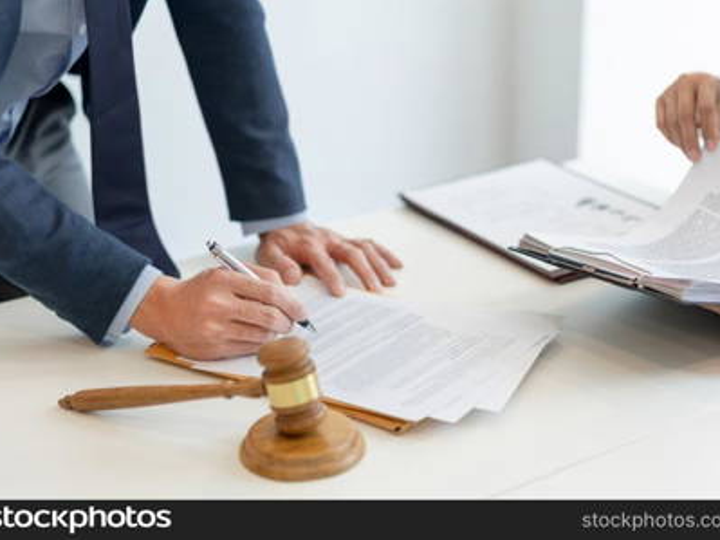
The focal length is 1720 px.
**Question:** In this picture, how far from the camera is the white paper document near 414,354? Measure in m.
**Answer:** 1.38 m.

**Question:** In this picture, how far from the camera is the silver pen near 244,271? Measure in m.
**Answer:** 1.42 m.

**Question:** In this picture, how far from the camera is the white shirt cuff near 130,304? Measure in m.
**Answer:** 1.42 m.

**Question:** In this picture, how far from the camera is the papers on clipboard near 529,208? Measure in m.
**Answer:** 1.69 m.

